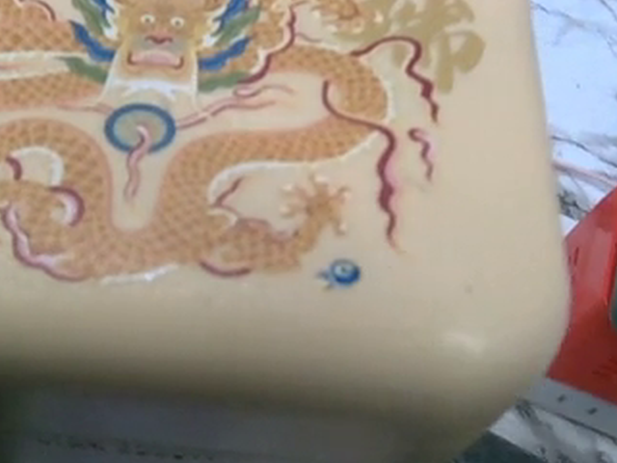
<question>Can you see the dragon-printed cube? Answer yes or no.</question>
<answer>Yes.</answer>
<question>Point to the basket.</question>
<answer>Not in frame.</answer>
